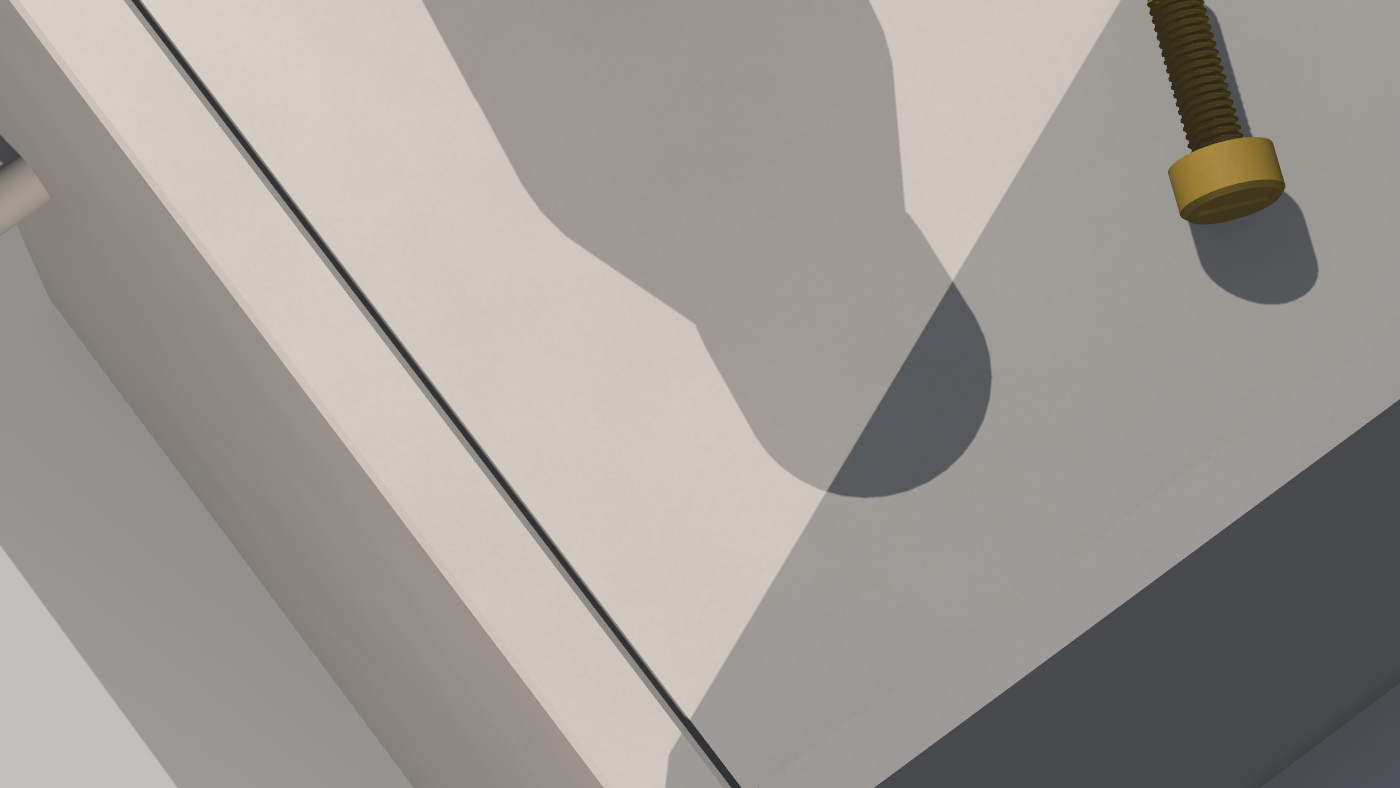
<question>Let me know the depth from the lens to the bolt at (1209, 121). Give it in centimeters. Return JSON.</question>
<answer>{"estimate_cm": 72.7}</answer>
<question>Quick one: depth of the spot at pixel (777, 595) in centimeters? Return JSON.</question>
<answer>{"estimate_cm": 72.1}</answer>
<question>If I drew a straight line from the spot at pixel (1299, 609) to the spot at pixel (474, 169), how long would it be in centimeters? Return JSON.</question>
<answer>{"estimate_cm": 17.7}</answer>
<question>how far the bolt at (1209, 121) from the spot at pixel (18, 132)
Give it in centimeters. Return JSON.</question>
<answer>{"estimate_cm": 23.2}</answer>
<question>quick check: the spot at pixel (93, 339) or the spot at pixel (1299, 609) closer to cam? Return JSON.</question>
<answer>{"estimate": "spot at pixel (1299, 609)"}</answer>
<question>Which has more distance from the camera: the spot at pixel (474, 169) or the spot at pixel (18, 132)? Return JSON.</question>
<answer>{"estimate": "spot at pixel (18, 132)"}</answer>
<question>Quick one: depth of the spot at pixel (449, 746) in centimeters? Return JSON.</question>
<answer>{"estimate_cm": 88.6}</answer>
